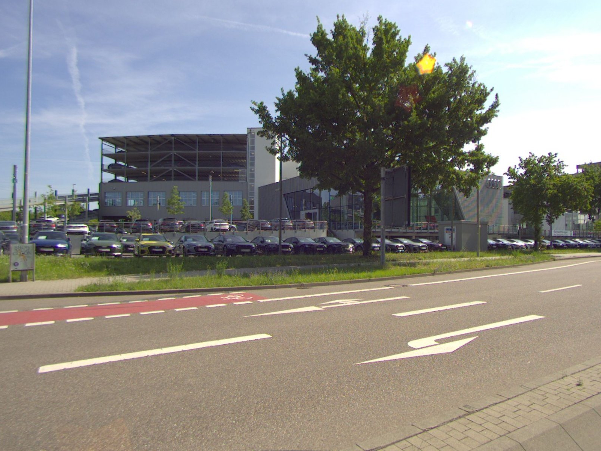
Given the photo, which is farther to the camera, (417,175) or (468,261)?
(417,175)

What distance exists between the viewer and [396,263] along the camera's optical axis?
18913 mm

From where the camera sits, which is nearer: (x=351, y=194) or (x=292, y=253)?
(x=292, y=253)

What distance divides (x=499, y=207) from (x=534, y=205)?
31.0 meters

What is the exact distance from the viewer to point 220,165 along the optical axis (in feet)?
260

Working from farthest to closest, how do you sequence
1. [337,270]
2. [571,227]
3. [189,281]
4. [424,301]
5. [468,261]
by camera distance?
[571,227], [468,261], [337,270], [189,281], [424,301]

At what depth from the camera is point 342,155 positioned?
19206 mm

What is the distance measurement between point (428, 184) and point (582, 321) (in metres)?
20.6

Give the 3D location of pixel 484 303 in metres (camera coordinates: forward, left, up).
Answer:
(8.36, -4.14, -1.68)

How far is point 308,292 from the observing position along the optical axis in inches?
410

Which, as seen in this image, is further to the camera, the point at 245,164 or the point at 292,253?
the point at 245,164

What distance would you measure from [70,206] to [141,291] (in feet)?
147

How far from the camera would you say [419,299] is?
353 inches

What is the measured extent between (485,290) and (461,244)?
79.4 ft

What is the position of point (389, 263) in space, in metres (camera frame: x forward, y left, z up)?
(18.16, -4.36, -1.80)

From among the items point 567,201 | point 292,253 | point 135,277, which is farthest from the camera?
point 567,201

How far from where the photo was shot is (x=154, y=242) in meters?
20.4

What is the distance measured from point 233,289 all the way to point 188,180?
7297 cm

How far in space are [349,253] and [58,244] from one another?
16182 mm

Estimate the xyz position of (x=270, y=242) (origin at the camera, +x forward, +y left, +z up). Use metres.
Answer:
(24.27, 1.98, -1.10)

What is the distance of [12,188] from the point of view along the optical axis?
127ft

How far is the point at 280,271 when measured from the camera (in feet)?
43.0

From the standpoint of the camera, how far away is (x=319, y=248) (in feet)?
84.6
